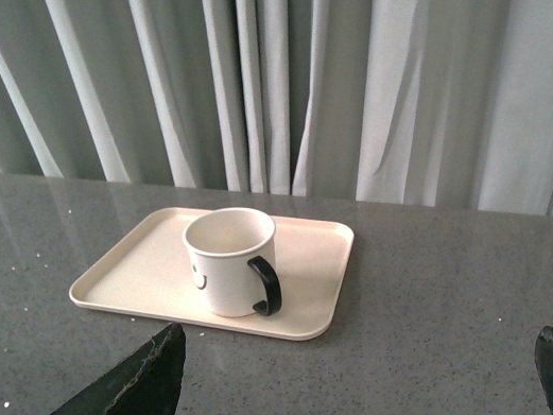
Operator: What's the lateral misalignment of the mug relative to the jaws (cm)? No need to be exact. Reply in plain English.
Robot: Roughly 12cm to the left.
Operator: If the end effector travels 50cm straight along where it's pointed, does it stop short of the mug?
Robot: no
